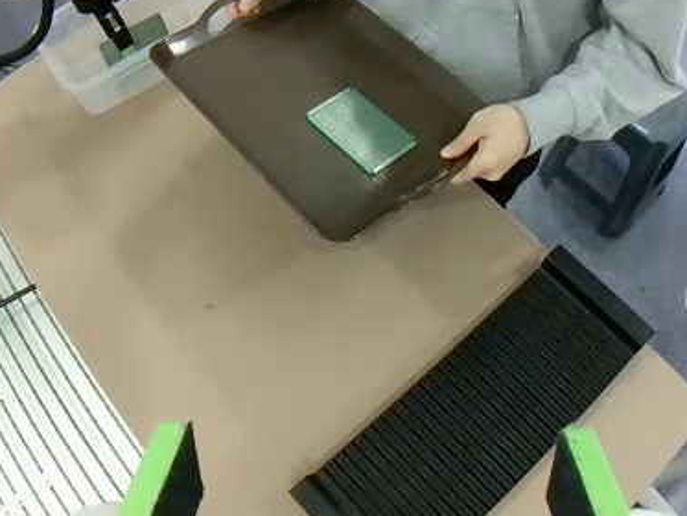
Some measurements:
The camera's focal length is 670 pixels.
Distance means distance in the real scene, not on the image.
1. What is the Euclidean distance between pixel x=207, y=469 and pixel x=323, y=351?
0.213 metres
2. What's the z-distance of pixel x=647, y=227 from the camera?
1.918 metres
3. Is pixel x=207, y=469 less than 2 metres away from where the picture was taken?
yes
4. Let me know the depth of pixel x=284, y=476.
0.781 metres
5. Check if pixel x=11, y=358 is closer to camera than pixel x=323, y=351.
no
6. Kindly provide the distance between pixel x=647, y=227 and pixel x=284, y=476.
1.572 metres
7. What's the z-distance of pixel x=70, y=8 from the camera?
1.019 metres
